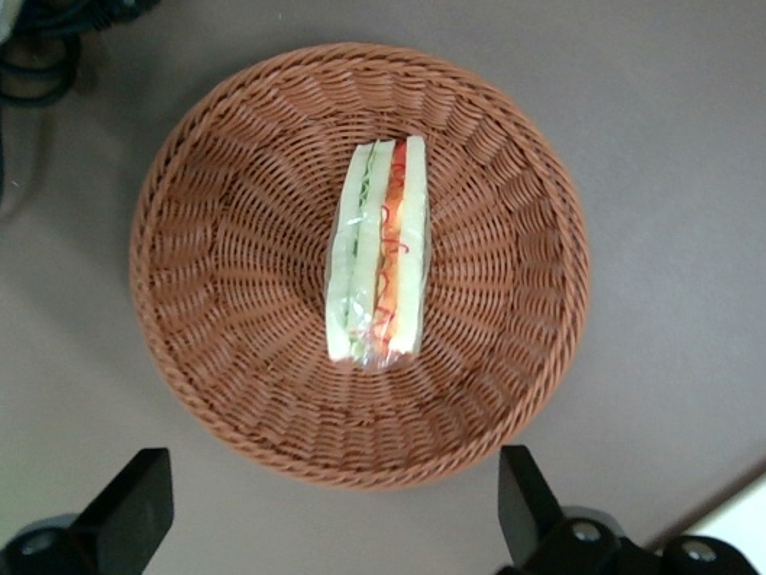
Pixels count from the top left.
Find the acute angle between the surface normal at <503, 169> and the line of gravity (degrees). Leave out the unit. 61
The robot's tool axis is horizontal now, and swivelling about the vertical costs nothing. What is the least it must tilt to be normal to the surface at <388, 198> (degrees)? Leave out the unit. 41
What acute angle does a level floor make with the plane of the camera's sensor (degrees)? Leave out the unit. 16
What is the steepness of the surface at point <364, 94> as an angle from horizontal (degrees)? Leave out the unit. 56
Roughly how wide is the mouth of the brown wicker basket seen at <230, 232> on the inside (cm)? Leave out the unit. 27
